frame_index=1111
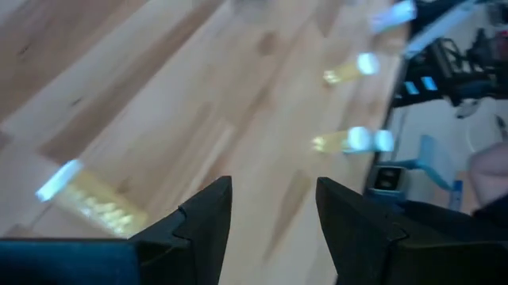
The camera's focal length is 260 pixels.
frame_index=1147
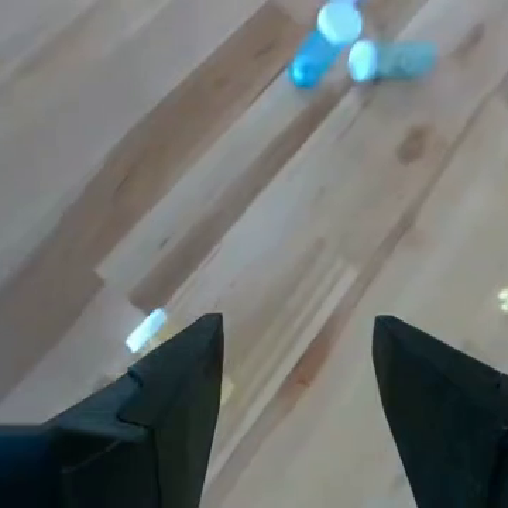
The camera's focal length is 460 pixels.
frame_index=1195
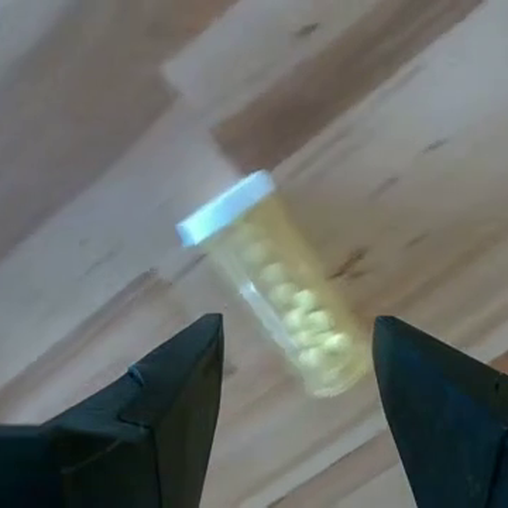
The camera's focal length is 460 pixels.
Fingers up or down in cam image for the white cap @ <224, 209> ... Up.
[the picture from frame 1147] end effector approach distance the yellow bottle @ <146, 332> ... 150 mm.
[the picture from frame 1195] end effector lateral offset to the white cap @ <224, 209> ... 23 mm to the left.
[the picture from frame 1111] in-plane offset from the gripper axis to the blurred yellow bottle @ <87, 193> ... 133 mm to the left, 43 mm down.
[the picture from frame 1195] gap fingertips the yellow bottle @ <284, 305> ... 37 mm.
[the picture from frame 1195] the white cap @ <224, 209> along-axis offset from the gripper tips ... 44 mm.
